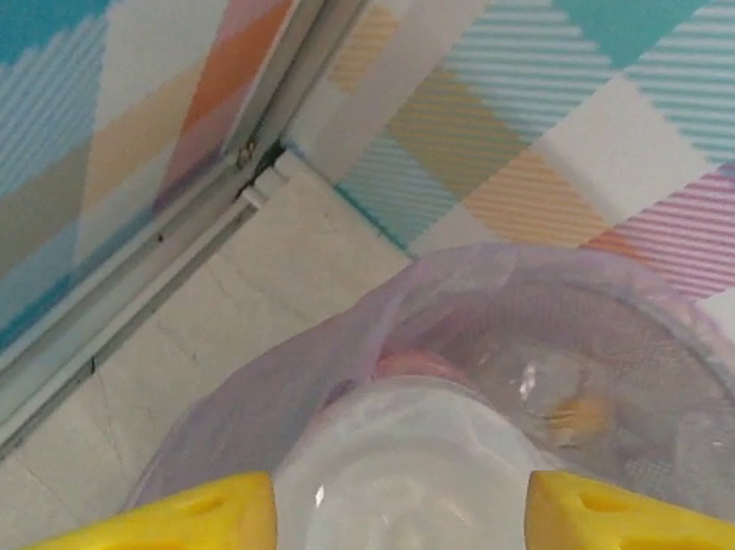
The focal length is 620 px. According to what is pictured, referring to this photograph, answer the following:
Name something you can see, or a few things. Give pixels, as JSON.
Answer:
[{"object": "clear bottle", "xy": [407, 519]}]

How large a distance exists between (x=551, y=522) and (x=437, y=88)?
0.398 metres

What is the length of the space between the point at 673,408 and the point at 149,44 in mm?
292

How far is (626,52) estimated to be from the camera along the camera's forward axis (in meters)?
0.354

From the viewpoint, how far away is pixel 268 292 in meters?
0.486

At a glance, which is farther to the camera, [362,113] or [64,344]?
[362,113]

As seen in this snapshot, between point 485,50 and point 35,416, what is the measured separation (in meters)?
0.372

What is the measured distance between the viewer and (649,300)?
246 mm

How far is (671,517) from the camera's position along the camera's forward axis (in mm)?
72

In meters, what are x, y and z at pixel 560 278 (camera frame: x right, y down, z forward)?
(0.074, 0.001, 0.234)

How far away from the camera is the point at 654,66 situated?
35.1 cm

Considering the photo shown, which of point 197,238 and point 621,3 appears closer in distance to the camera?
point 621,3

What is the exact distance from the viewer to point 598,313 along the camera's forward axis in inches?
10.16

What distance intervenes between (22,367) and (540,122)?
38.3 cm

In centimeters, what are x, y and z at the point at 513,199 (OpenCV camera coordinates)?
(11.4, -5.9, 47.4)

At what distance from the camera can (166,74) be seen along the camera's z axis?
0.319 meters

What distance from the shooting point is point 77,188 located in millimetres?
333

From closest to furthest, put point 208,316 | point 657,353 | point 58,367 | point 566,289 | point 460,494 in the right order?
point 460,494 < point 566,289 < point 657,353 < point 58,367 < point 208,316
